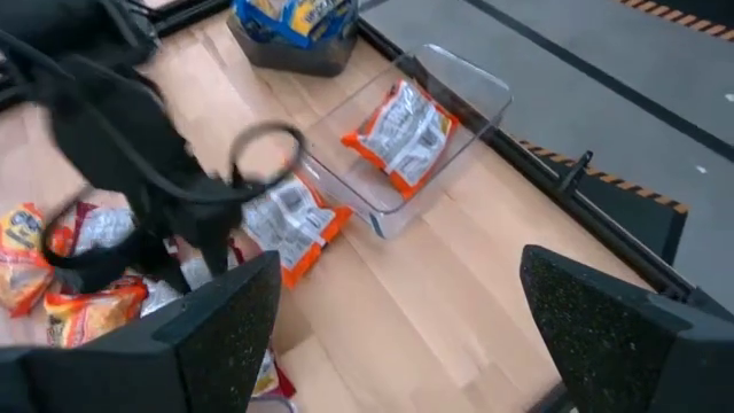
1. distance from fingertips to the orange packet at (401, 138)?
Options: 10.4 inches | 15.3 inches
15.3 inches
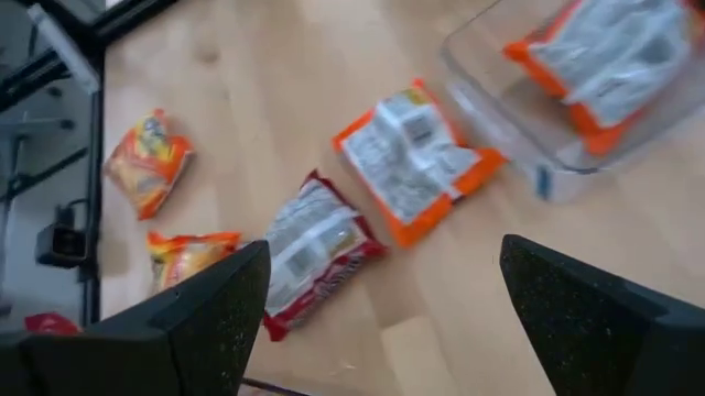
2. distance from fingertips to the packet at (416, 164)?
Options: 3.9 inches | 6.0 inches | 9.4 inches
9.4 inches
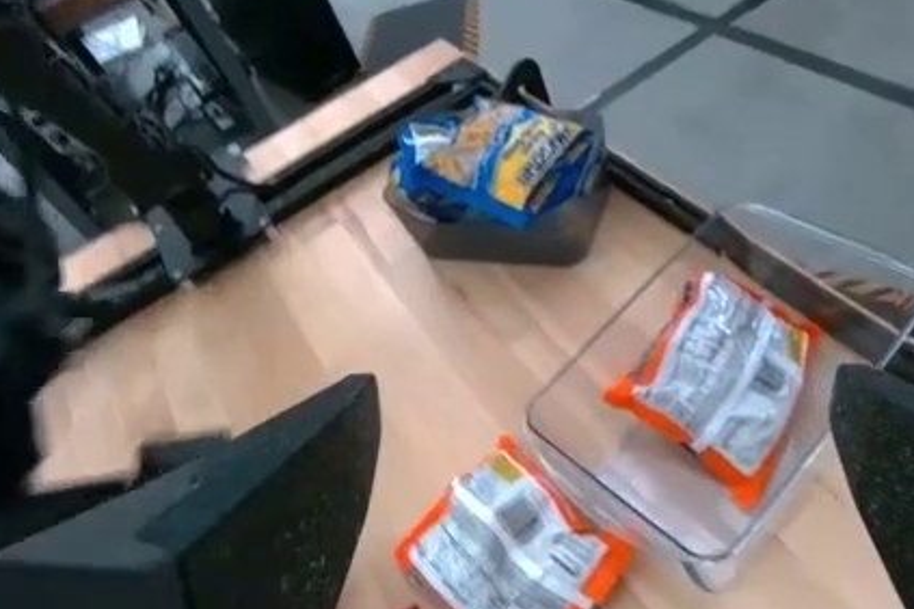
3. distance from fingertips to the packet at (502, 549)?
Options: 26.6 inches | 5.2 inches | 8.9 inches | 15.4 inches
15.4 inches
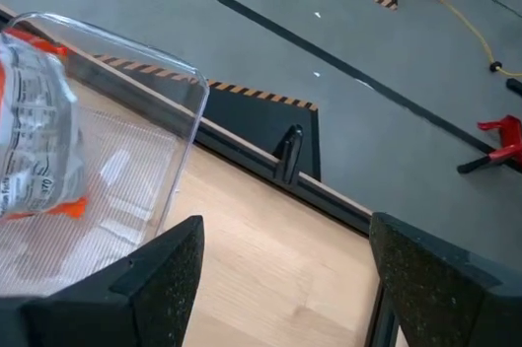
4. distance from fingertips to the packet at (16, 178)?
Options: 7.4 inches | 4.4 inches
7.4 inches
